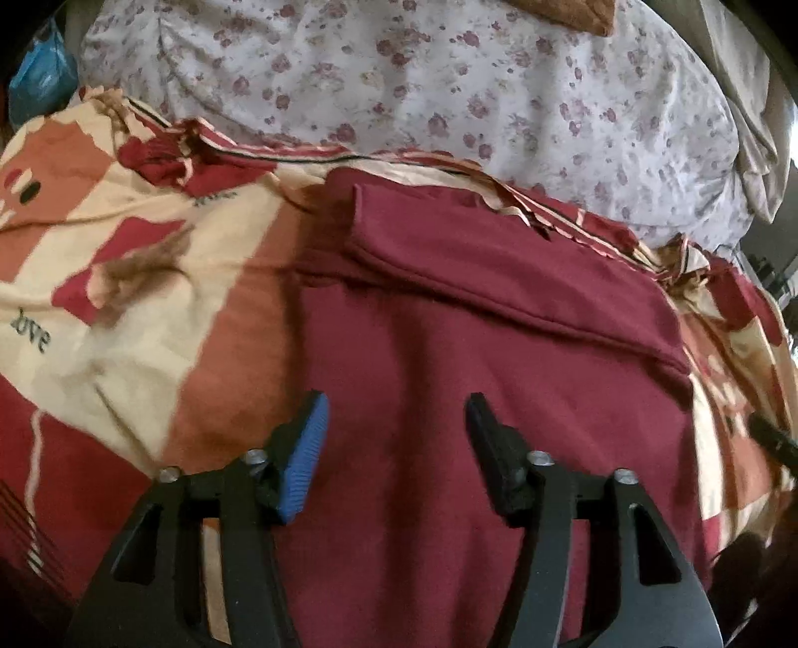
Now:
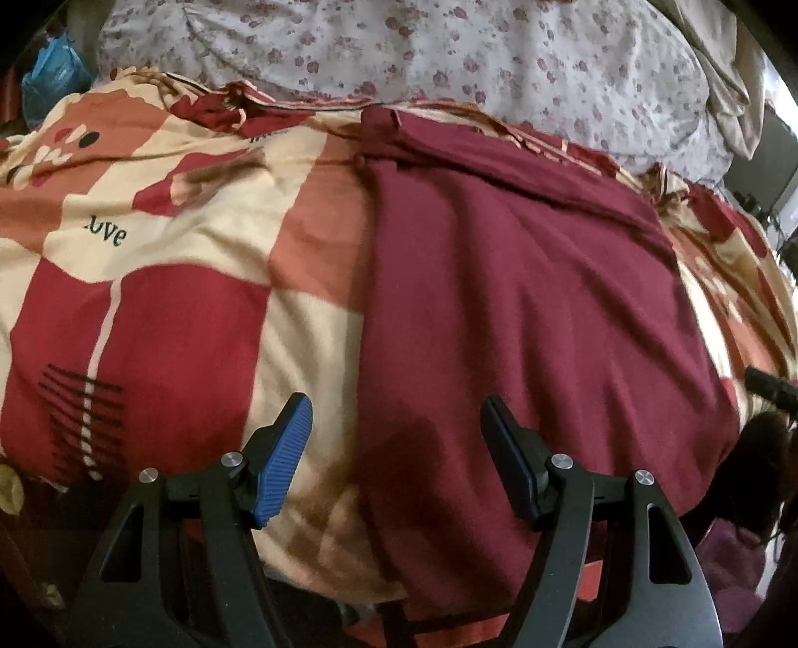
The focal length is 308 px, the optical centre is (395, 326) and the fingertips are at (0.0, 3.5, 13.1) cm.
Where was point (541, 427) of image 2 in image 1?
out of view
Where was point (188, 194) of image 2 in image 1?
[107, 296]
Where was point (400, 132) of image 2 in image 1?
[353, 235]
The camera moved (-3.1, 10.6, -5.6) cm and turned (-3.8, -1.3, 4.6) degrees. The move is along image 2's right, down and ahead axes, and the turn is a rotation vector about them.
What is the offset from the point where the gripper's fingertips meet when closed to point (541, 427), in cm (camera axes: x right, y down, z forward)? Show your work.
Match in image 1: out of view, so can't triangulate
Depth ≈ 13.8 cm
Right of the camera ≈ 7.5 cm
Down from the camera ≈ 5.2 cm
Offset = (right, down, depth) - fingertips = (7.5, 5.2, 13.8) - (0.0, 3.5, 13.1) = (7.5, 1.7, 0.7) cm
Would the fingertips close on that exact spot? no
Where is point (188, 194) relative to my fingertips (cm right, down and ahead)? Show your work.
Match in image 1: (107, 296)
Lens distortion: too large to triangulate
Depth ≈ 21.9 cm
Right of the camera ≈ -19.1 cm
Down from the camera ≈ -12.3 cm
Offset = (right, down, depth) - fingertips = (-19.1, -12.3, 21.9) - (0.0, 3.5, 13.1) = (-19.1, -15.8, 8.8) cm
Would the fingertips close on that exact spot? no
